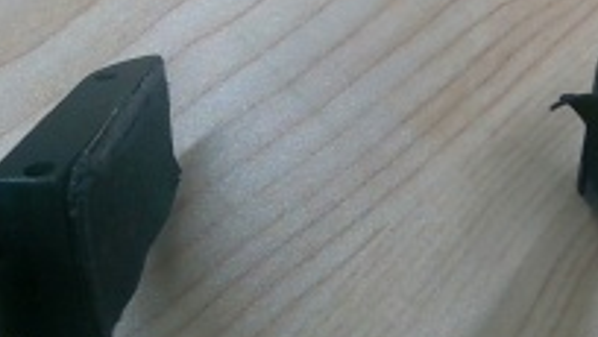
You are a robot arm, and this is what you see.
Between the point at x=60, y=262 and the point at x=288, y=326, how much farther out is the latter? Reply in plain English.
The camera's distance to the point at x=288, y=326 is greater than its distance to the point at x=60, y=262 by 3.1 centimeters.

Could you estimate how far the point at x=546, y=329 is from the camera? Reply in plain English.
The point at x=546, y=329 lies at roughly 9.7 centimeters from the camera.

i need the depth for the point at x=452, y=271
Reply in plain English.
Looking through the camera, the point at x=452, y=271 is about 10.1 centimeters away.

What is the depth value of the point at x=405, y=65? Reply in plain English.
From where the picture was taken, the point at x=405, y=65 is about 11.4 centimeters away.

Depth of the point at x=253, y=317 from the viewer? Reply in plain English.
Along the camera's viewing axis, the point at x=253, y=317 is 10.0 centimeters out.

